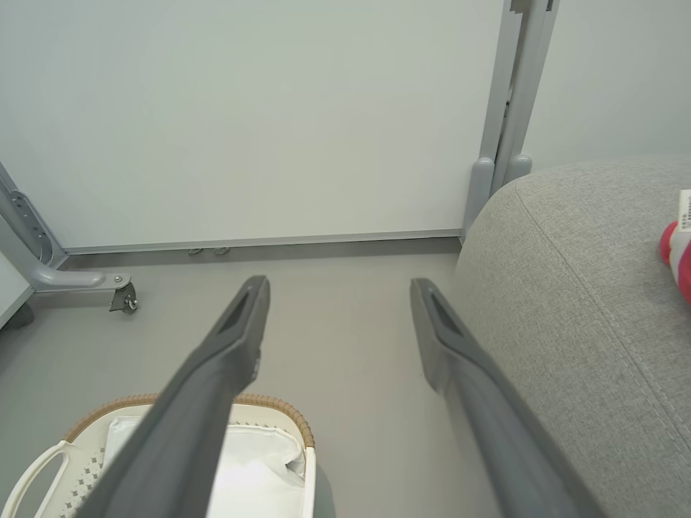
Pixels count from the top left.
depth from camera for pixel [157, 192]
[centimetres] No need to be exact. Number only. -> 70
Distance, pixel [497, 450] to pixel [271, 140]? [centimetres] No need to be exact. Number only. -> 65
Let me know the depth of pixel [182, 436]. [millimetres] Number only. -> 61
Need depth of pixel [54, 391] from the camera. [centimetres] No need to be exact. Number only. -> 59
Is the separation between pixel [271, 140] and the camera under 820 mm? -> Yes.
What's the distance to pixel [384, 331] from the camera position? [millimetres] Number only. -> 657
